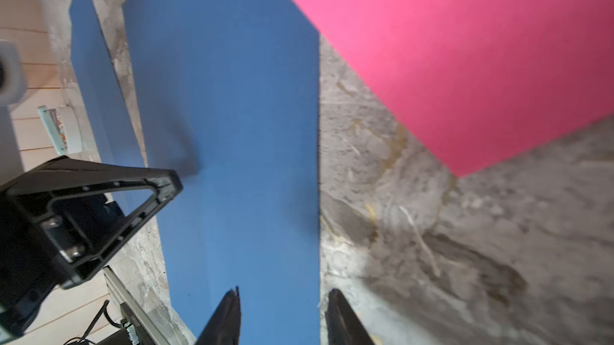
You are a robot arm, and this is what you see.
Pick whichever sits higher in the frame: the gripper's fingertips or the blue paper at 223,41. the blue paper at 223,41
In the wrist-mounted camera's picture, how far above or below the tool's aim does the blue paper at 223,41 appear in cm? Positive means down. -8.2
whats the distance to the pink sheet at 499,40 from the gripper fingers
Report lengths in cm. 9.9
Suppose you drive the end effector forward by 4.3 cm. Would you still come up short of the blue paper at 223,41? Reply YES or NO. YES
